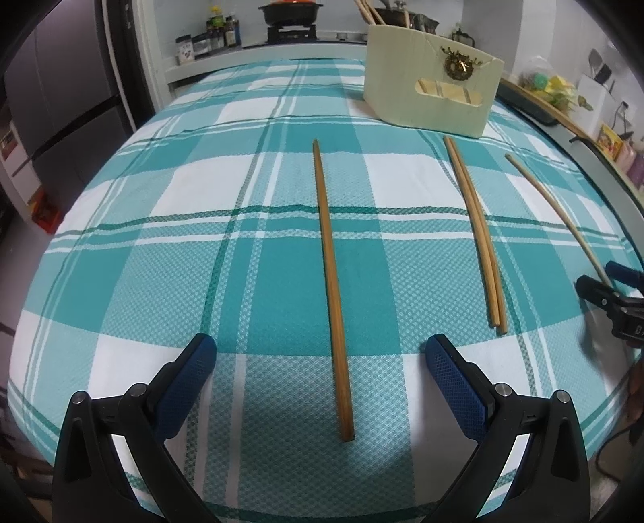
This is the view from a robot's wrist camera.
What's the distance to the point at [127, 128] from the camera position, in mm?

573 mm

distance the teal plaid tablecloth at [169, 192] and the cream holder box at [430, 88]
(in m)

0.288 m

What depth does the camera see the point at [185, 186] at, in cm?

18.2 cm

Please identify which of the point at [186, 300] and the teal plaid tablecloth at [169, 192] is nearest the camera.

The point at [186, 300]

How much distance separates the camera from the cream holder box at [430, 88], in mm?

205 mm

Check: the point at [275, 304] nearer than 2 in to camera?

No

